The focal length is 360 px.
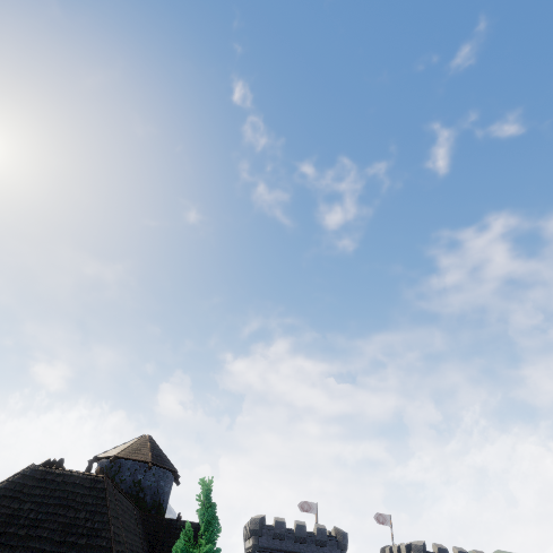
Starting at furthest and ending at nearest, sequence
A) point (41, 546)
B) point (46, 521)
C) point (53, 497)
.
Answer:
point (53, 497) > point (46, 521) > point (41, 546)

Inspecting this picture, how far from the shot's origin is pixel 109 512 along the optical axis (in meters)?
12.6

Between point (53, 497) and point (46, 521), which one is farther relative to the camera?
point (53, 497)

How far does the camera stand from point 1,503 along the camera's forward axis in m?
12.0

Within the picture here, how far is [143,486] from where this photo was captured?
22983mm

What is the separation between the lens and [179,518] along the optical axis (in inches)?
925

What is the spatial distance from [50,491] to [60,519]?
1.36 metres

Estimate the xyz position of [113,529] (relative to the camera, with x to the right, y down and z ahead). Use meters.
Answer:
(-5.91, 9.14, 12.51)

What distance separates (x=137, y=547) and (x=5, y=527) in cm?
748

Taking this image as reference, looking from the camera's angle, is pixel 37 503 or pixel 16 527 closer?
pixel 16 527

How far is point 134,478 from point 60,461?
10.5 m

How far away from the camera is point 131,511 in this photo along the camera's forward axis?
1843 centimetres

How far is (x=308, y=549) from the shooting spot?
140 ft

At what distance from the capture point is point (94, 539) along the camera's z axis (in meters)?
11.6

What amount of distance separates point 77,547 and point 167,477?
47.2 feet

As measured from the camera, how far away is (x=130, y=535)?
51.7 ft

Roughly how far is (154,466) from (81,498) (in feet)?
39.7

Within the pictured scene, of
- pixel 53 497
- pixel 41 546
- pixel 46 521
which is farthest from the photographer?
pixel 53 497

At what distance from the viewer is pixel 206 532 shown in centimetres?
1420

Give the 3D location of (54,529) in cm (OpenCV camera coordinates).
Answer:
(-754, 861, 1166)

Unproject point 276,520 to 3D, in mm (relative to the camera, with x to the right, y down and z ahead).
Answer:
(-349, 29736, 43501)

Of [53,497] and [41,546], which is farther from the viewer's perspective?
[53,497]

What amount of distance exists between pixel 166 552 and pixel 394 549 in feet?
135
